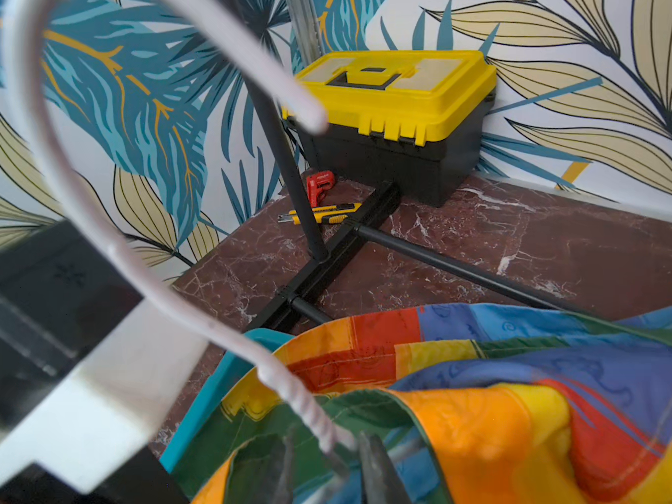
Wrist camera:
[request] distance from camera to pixel (132, 264) in meters? Format: JSON
[reply] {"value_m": 0.075}
[request] Does the camera see pixel (402, 338) from a shorter distance than pixel (609, 219)? Format: JSON
[reply] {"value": true}
[request] Is pixel (13, 175) out past 0.2 m from the camera? Format: JSON
[reply] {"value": true}
